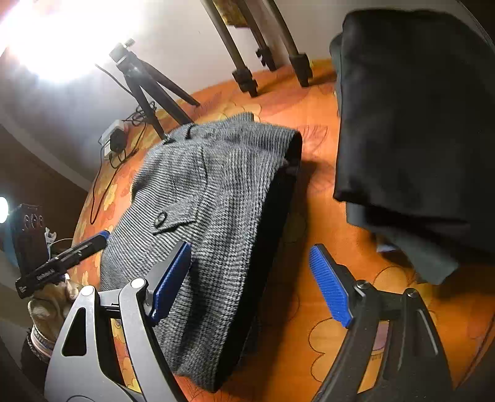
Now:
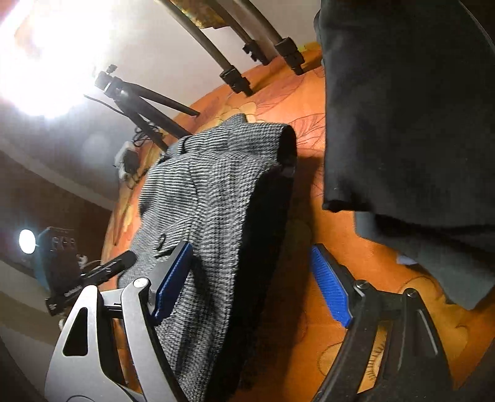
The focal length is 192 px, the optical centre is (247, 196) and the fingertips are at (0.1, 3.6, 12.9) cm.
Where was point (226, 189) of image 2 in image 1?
[243, 174]
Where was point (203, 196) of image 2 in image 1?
[214, 179]
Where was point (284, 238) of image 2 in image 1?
[283, 228]
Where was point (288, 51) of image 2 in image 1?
[301, 65]
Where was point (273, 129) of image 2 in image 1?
[286, 131]
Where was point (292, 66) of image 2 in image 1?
[300, 79]
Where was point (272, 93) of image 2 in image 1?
[277, 99]
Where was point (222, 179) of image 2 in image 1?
[239, 166]
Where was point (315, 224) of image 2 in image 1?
[309, 218]
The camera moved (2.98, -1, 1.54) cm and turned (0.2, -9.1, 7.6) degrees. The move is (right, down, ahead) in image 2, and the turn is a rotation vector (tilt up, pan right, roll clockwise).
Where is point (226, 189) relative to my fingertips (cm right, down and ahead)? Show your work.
Same point in image 1: (243, 174)
Lens distortion: small
Without the rotation = (243, 174) rotated by (-0.2, 9.1, -7.6) degrees = (271, 173)
Shift in x = 271 - 226 = 45 px
Pixels from centre = 271 - 247 = 24 px
Depth = (focal length * move right - pixels from centre * move ahead) / shift = (192 * 2.98 - 24 * 1.54) / 45 = (572.16 - 36.96) / 45 = 535.2 / 45 = 11.9 cm
Right of the camera = (x - centre x) * depth / focal length = (226 - 247) * 11.9 / 192 = -1.3 cm
Down from the camera = (y - centre y) * depth / focal length = (189 - 196) * 11.9 / 192 = -0.4 cm
Offset = (right, down, depth) - fingertips = (-1.3, -0.4, 11.9) - (0.1, 3.6, 12.9) = (-1.4, -4.0, -1.0) cm
Between the fingers? no
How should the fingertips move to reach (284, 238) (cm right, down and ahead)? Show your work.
Same point in image 1: (283, 228)
Lens distortion: small
Without the rotation = (283, 228) rotated by (-0.2, 9.1, -7.6) degrees = (320, 223)
Shift in x = 320 - 284 = 36 px
Pixels from centre = 320 - 247 = 73 px
Depth = (focal length * move right - pixels from centre * move ahead) / shift = (192 * 2.98 - 73 * 1.54) / 36 = (572.16 - 112.42) / 36 = 459.74 / 36 = 12.8 cm
Right of the camera = (x - centre x) * depth / focal length = (284 - 247) * 12.8 / 192 = 2.5 cm
Down from the camera = (y - centre y) * depth / focal length = (238 - 196) * 12.8 / 192 = 2.8 cm
Offset = (right, down, depth) - fingertips = (2.5, 2.8, 12.8) - (0.1, 3.6, 12.9) = (2.4, -0.8, -0.1) cm
Between the fingers? maybe
